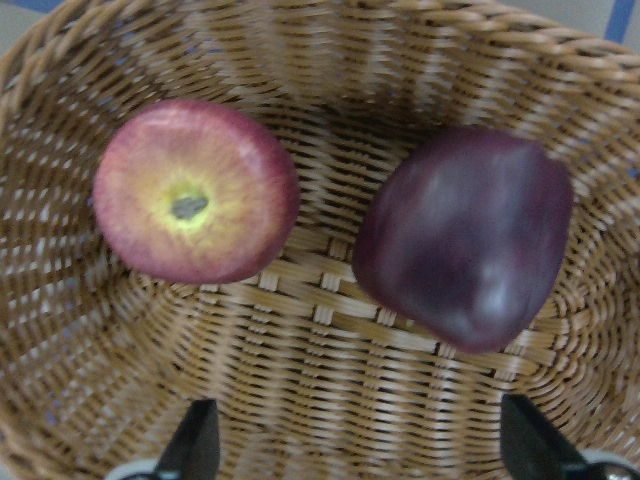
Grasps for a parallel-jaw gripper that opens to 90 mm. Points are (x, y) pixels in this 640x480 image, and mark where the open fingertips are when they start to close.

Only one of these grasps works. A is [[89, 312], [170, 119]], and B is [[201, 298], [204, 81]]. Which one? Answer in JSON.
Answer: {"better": "B", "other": "finger_hits_object"}

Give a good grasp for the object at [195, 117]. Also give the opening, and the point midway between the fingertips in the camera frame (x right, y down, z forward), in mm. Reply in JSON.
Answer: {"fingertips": [[190, 79], [228, 300]], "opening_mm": 90, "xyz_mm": [-45, -20, 188]}

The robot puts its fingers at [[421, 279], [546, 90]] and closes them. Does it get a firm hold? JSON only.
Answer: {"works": false, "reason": "finger_hits_object"}

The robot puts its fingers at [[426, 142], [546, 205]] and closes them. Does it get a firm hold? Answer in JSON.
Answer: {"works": false, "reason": "too_narrow"}

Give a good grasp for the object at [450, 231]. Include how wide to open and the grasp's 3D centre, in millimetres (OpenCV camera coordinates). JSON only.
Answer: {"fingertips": [[356, 186], [558, 278]], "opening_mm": 90, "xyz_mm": [55, -3, 184]}

